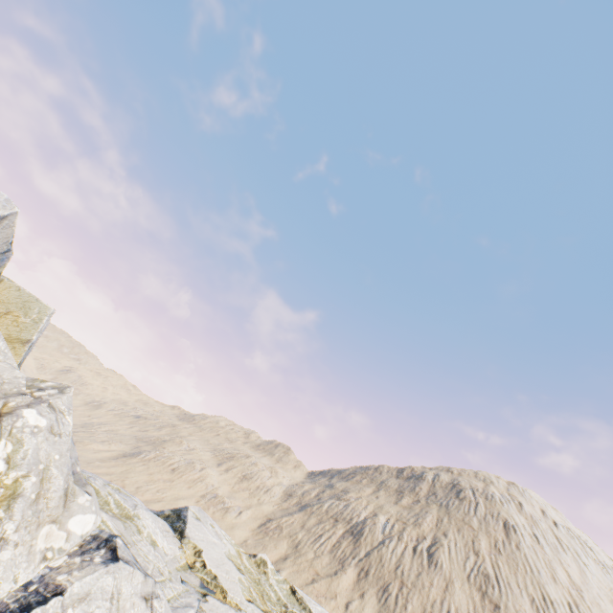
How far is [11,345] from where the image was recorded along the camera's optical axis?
16062 millimetres

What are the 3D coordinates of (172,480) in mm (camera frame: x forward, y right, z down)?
(67562, -29453, 38321)

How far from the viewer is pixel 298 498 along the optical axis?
76.9 meters

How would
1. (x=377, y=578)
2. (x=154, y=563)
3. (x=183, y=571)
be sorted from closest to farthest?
(x=154, y=563) → (x=183, y=571) → (x=377, y=578)

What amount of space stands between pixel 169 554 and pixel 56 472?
10076 mm

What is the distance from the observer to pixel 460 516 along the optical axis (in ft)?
217

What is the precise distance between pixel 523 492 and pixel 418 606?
54436 mm

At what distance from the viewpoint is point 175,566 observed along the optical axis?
15.1 m

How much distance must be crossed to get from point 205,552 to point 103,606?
10.7m

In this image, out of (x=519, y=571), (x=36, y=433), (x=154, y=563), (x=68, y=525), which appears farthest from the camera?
(x=519, y=571)

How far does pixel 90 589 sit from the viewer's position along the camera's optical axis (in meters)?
7.81

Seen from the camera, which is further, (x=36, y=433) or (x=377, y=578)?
(x=377, y=578)

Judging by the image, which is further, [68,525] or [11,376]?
[11,376]

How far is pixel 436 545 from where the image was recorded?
56281 mm

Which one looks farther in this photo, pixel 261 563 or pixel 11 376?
pixel 261 563

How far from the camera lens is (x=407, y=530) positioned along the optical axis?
60.8 meters

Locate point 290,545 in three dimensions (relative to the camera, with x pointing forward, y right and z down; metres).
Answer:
(55.91, -2.88, 43.59)

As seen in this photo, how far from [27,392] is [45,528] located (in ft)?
14.8

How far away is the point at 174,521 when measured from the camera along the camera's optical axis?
18.8m

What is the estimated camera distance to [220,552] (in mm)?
17516

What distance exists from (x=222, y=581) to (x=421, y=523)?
2487 inches

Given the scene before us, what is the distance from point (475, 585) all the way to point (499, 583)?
13.8 feet

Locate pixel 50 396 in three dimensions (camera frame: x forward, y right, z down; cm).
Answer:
(1023, -855, 299)
